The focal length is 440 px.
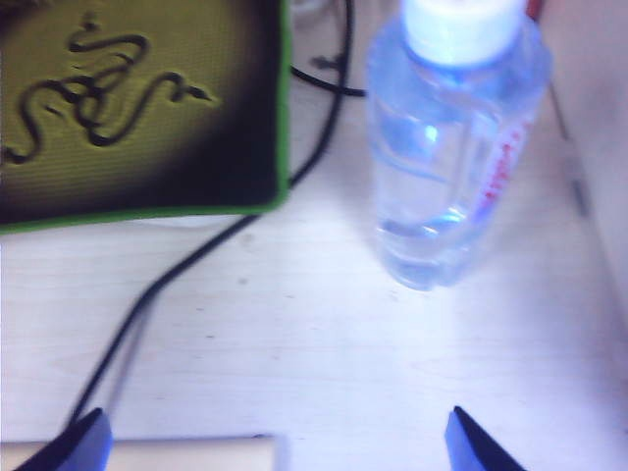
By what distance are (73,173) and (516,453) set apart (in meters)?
0.281

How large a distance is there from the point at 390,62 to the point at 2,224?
232mm

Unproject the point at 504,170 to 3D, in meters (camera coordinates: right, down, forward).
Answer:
(0.066, -0.023, 0.160)

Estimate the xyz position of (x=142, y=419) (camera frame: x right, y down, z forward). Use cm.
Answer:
(-10.1, 10.6, 25.5)

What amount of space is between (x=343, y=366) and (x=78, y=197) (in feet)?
0.576

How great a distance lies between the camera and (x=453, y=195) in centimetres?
17.0

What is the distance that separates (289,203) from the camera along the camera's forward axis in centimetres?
30.5

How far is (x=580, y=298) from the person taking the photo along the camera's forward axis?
24.9 centimetres

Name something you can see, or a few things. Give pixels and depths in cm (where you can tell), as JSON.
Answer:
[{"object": "black cable", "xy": [197, 255]}, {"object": "mineral water bottle", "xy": [446, 158]}, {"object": "white cap", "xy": [461, 24], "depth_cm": 11.3}]

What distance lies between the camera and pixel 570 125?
0.953 feet

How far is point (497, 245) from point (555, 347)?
0.211 feet

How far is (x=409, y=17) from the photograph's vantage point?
12.1 centimetres

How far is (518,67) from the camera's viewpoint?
0.427 feet

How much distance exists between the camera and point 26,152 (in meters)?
0.270

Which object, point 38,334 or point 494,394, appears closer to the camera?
point 494,394

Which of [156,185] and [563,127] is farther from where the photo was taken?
[563,127]

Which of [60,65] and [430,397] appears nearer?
[430,397]

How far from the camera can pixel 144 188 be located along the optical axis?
0.801 ft
